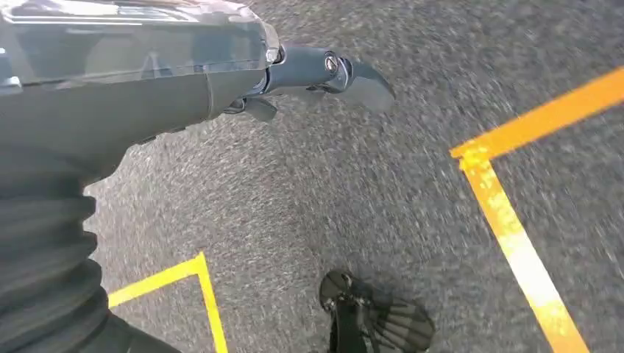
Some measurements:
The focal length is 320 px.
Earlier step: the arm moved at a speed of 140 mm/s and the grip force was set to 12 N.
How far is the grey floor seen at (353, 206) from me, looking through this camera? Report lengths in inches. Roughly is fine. 11 inches from the camera.
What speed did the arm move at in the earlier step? 140 mm/s
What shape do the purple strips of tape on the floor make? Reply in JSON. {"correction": "the strips of tape are yellow and orange, not purple", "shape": "corners"}
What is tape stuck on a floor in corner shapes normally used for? Marking out areas or positions
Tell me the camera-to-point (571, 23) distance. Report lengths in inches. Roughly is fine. Looks like 8 inches.
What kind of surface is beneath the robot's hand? A grey, carpet-like floor
